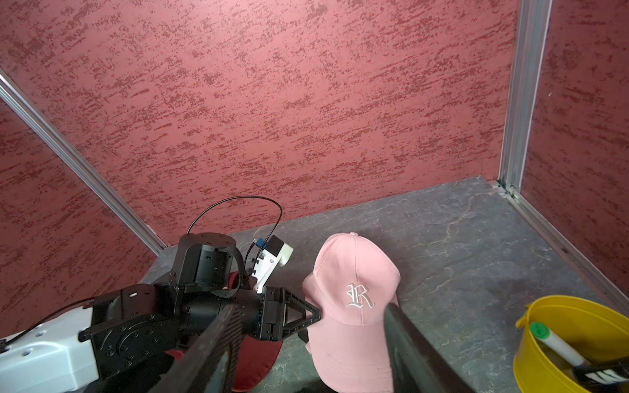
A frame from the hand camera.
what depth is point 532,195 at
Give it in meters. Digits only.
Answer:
0.521
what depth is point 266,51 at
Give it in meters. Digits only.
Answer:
0.479
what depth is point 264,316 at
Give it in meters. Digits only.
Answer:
0.306
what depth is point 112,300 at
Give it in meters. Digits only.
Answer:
0.264
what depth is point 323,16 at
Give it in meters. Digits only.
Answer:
0.435
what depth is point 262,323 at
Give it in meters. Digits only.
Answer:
0.303
